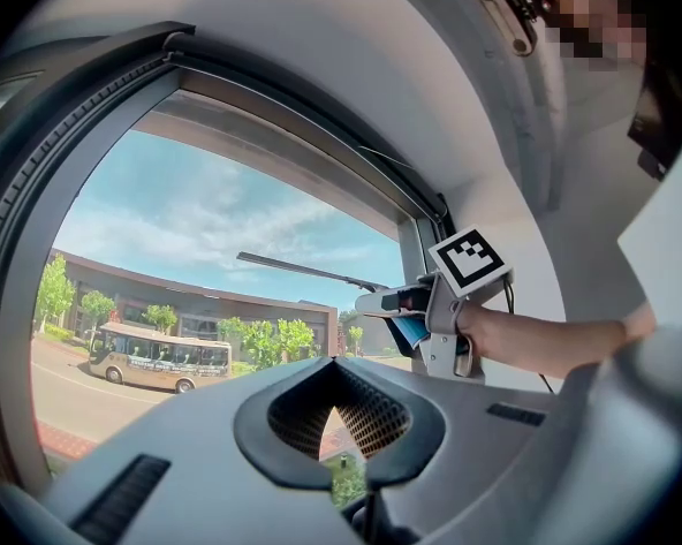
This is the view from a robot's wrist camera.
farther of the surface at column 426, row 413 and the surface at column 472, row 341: The surface at column 472, row 341
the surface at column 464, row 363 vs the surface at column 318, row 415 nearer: The surface at column 318, row 415
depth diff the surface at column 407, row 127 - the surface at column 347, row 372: 11.1 in
